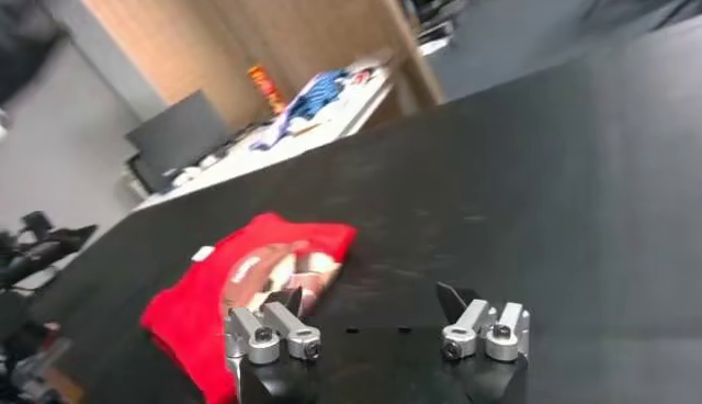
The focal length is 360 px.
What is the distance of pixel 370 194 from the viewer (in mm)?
504

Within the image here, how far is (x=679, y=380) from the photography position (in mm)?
180

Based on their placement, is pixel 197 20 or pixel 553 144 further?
pixel 197 20

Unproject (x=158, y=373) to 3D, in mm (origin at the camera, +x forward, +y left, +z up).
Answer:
(414, 225, -192)

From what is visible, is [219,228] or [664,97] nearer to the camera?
[664,97]

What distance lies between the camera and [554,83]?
48.7 cm

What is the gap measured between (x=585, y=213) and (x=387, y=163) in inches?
12.06

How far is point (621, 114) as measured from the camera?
36.7 centimetres

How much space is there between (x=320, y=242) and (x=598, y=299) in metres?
0.26

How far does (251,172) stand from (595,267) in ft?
2.61

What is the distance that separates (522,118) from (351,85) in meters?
0.78

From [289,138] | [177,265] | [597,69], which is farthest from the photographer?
[289,138]

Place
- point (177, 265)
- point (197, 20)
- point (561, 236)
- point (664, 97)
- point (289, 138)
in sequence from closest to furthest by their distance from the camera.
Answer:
point (561, 236)
point (664, 97)
point (177, 265)
point (289, 138)
point (197, 20)

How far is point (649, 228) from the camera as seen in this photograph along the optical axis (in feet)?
0.83

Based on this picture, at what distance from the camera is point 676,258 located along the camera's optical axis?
22.7 cm

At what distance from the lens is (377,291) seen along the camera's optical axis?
342 mm

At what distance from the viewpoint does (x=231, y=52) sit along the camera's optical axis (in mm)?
1530

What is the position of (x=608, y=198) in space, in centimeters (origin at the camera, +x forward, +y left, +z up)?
(29.3, -20.9, 0.8)

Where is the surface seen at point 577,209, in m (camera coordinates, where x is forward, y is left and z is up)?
(0.300, -0.188, -0.001)

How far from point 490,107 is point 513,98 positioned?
3.2 cm

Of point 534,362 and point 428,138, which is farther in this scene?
point 428,138

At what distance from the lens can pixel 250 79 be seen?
1.63m

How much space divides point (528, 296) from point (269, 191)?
1.830 ft
